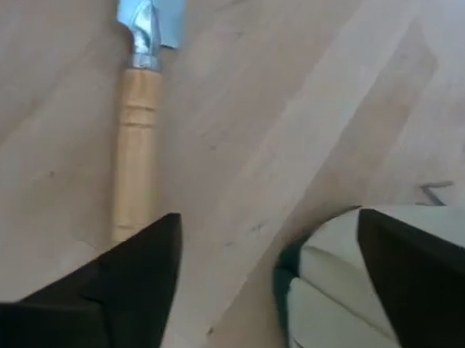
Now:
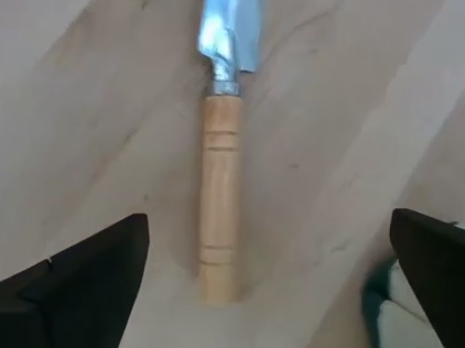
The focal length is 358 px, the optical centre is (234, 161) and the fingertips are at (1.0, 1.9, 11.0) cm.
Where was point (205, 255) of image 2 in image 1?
[117, 235]
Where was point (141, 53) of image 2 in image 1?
[51, 15]
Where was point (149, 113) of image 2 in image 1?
[58, 83]
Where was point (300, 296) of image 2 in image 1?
[215, 275]
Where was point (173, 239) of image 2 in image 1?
[83, 219]
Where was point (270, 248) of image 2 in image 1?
[186, 228]
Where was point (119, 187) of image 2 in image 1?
[20, 162]
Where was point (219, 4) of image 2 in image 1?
out of view
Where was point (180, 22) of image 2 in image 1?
out of view
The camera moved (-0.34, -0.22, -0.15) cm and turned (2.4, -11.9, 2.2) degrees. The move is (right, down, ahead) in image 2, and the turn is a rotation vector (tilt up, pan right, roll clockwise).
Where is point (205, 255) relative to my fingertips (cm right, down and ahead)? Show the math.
Same point in image 1: (117, 235)
Lens distortion: small
Corrected for the turn = (117, 235) rotated by (-2.4, 11.9, -2.2) degrees = (197, 250)
Disparity in x = 197 - 205 = -8 px, too small to triangulate
Estimated depth ≈ 16.2 cm
Right of the camera = (x - centre x) · depth / focal length = (205 - 234) · 16.2 / 358 = -1.3 cm
Down from the camera = (y - centre y) · depth / focal length = (255 - 161) · 16.2 / 358 = 4.3 cm
From the fingertips = (right, down, depth) - fingertips = (-1.3, 4.3, 16.2) - (1.0, 1.9, 11.0) = (-2.3, 2.4, 5.2) cm
Would the fingertips close on that exact spot? no
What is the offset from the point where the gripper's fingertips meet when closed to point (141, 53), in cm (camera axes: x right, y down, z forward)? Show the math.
Same point in image 1: (51, 15)
Lens distortion: small
Corrected for the turn = (51, 15) rotated by (-2.4, 11.9, -2.2) degrees = (134, 48)
Disparity in x = 134 - 141 = -7 px, too small to triangulate
Estimated depth ≈ 15.4 cm
Right of the camera = (x - centre x) · depth / focal length = (141 - 234) · 15.4 / 358 = -4.0 cm
Down from the camera = (y - centre y) · depth / focal length = (53 - 161) · 15.4 / 358 = -4.6 cm
From the fingertips = (right, down, depth) - fingertips = (-4.0, -4.6, 15.4) - (1.0, 1.9, 11.0) = (-5.0, -6.5, 4.4) cm
Would the fingertips close on that exact spot? no
